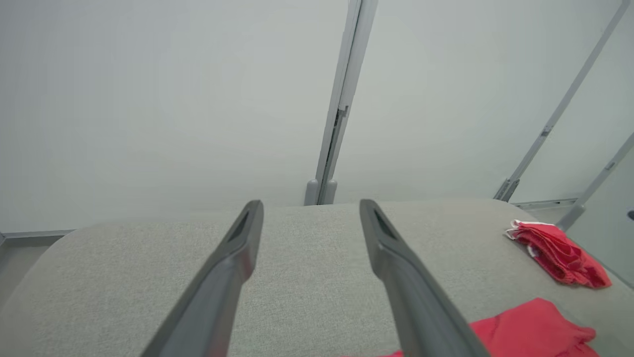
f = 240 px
### Report the depth difference of pixel (383, 142) with respect to the garment seen at (535, 327). Tell me briefly.
Something like 20.7 inches.

### What is the depth value of pixel (294, 93)? Tell me briefly.
About 26.4 inches.

### What is the distance between the garment seen at (535, 327) and pixel (509, 233), measured point to point? Tell me briefly.
Straight line: 10.0 inches.

### Tell me the distance between the camera and pixel (435, 176). Tell me briefly.
Looks like 40.4 inches.

